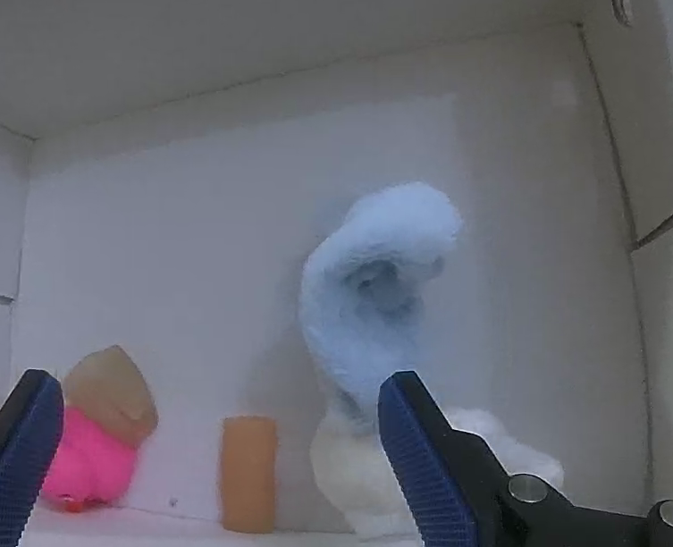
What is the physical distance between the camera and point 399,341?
162 mm

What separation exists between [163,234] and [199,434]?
100 millimetres

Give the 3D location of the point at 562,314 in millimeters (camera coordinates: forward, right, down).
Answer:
(206, 91, 17)

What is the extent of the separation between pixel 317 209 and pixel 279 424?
94 millimetres

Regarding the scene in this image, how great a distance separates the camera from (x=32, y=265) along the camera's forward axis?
28.3cm

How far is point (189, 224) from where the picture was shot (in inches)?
10.16

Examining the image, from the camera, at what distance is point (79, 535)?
0.186 meters

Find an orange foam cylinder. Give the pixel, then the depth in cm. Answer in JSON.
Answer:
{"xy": [250, 474], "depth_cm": 21.7}

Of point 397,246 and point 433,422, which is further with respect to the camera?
point 397,246

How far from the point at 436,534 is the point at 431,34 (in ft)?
0.699

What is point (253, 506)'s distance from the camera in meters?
0.214

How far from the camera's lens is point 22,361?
0.271 meters

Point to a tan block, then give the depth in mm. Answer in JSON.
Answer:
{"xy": [113, 393], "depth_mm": 226}

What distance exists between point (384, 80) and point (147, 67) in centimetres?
11.6

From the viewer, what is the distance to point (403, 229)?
147 mm

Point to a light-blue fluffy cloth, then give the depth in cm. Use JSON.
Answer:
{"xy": [377, 281], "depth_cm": 15.4}

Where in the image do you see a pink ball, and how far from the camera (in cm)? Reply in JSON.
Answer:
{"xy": [87, 465], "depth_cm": 21.6}

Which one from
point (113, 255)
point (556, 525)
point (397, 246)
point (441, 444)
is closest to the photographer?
point (556, 525)

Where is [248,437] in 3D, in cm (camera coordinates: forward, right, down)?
(21.9, -3.4, 6.8)

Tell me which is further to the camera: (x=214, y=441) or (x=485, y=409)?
(x=214, y=441)

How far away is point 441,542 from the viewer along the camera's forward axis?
84mm
